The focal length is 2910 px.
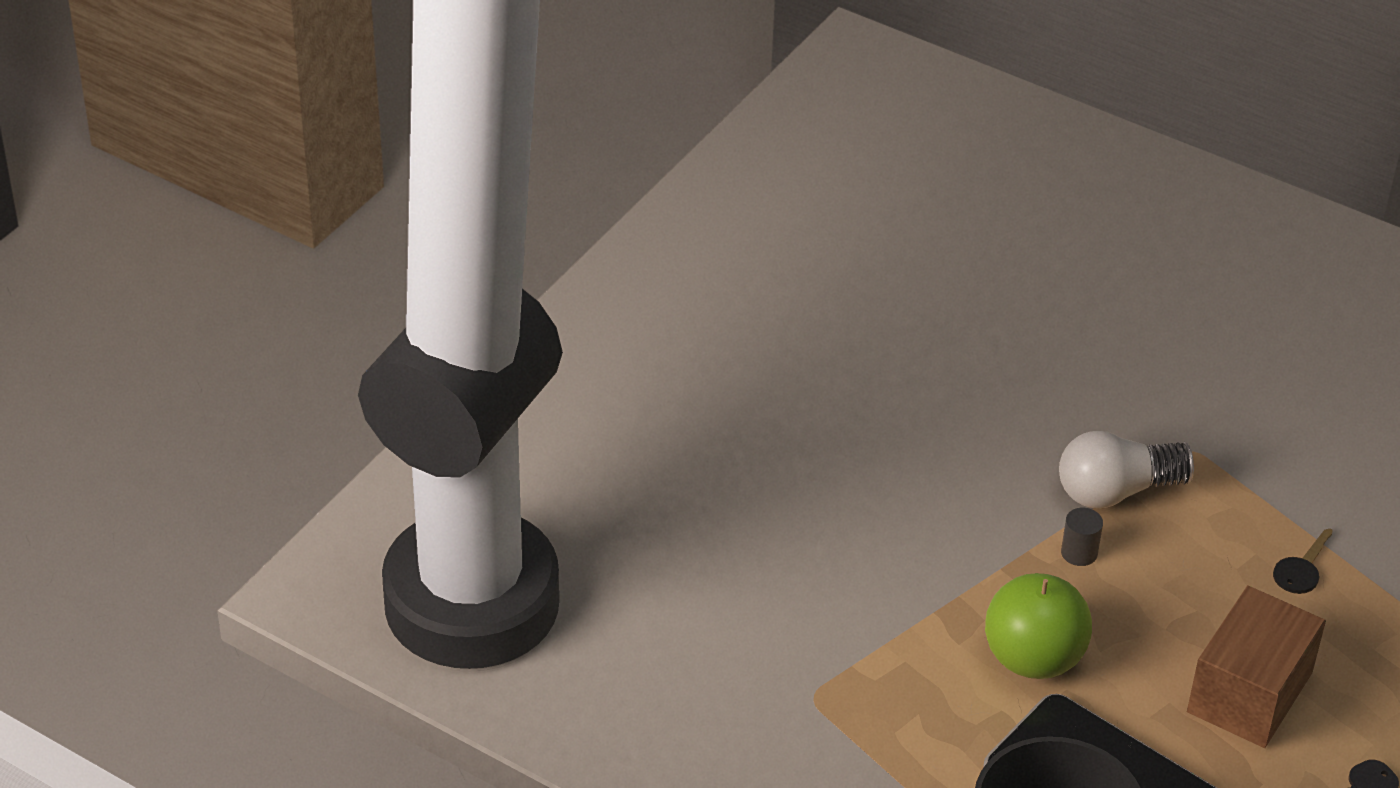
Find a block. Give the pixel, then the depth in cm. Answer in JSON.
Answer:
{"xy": [1255, 666], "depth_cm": 159.2}

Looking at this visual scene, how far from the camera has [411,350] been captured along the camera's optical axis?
1504mm

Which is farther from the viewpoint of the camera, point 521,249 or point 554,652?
point 554,652

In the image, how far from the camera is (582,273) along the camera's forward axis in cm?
188.3

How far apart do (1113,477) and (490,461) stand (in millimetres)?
387

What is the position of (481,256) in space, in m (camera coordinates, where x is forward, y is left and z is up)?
(1.445, 0.108, 0.068)

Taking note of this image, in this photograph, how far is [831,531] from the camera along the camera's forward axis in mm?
1723

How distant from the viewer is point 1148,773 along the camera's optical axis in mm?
1586

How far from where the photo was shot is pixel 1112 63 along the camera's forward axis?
9.435 ft

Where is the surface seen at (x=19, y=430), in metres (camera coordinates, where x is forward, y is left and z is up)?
(2.875, 0.672, -0.036)

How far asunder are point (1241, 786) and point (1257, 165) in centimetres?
135.7

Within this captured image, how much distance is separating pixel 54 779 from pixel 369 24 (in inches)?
71.05

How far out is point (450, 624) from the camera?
1.617 metres

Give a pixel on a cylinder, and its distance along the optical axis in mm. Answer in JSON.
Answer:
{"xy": [1081, 536], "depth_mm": 1689}

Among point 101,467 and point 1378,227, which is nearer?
point 1378,227

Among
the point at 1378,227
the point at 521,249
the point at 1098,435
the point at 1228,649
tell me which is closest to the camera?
the point at 521,249

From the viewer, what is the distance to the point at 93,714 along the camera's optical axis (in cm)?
261.8

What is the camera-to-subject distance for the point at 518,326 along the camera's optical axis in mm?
1516

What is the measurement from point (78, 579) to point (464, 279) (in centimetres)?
138.1
